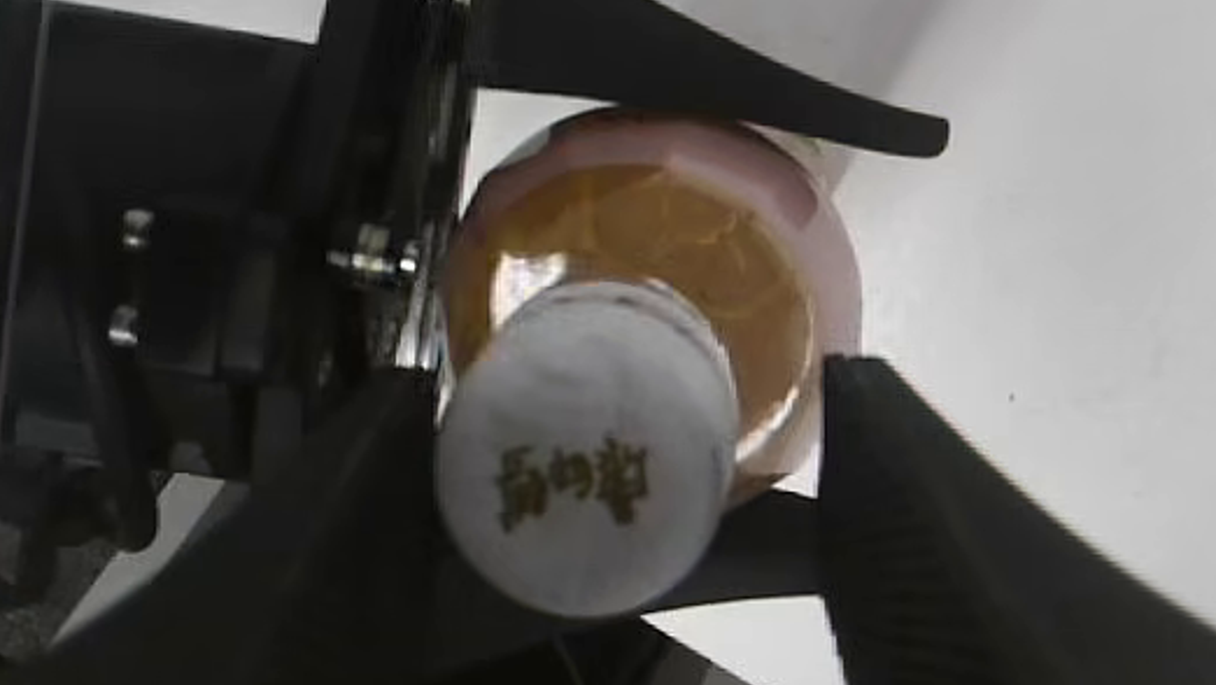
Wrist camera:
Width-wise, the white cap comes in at 3 centimeters.
